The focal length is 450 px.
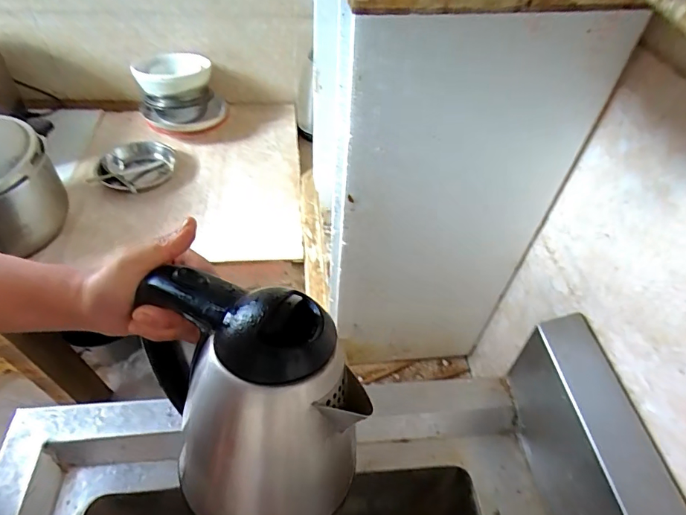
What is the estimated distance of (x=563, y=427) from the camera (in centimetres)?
49.0

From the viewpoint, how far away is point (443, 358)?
0.781m

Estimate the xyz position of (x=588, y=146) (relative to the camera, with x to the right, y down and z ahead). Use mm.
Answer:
(247, -111, 457)

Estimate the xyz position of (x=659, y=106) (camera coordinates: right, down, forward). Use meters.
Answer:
(0.260, -0.124, 0.372)

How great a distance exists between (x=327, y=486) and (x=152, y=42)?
1.029 m

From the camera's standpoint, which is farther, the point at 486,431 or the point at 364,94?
the point at 486,431

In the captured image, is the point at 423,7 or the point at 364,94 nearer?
the point at 423,7

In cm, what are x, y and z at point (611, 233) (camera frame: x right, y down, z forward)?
(25.4, -2.3, 42.9)

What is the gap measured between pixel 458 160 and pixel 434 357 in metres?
0.439

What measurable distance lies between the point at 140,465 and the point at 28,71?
1.003 metres

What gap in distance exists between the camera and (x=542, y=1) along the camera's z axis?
0.195 metres

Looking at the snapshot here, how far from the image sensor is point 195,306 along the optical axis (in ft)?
1.024

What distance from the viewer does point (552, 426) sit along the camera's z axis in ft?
1.646

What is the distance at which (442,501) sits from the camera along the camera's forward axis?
2.039 ft

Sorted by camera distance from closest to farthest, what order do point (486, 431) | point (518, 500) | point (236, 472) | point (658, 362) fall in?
point (236, 472)
point (658, 362)
point (518, 500)
point (486, 431)

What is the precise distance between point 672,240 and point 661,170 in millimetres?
58

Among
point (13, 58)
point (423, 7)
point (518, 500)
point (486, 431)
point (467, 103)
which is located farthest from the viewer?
point (13, 58)

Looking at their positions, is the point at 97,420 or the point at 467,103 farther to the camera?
the point at 97,420

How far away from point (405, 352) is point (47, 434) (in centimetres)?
49.0

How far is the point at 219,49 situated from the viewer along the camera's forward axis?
1006 millimetres

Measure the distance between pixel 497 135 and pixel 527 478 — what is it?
1.217 feet

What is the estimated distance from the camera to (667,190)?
0.366m

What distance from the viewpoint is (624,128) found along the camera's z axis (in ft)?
1.343
